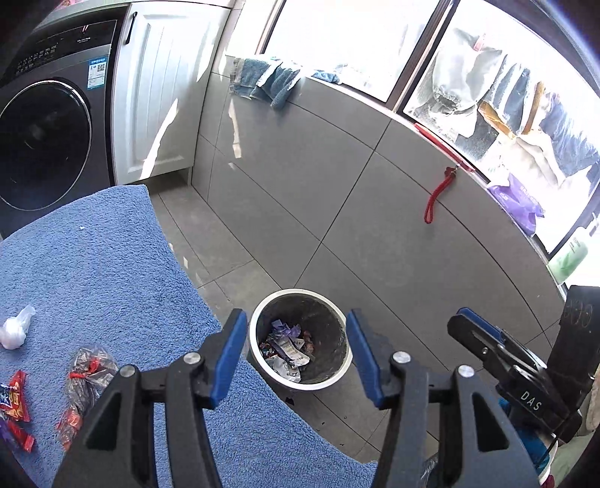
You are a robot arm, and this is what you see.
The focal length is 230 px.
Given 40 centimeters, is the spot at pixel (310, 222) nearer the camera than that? No
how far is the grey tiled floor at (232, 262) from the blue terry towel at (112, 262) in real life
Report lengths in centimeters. 66.0 centimeters
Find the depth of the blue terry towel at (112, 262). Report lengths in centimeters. 22.5 centimeters
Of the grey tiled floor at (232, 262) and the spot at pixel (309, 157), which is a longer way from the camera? The grey tiled floor at (232, 262)
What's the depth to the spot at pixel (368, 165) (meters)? 0.471 meters
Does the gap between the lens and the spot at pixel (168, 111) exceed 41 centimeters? Yes
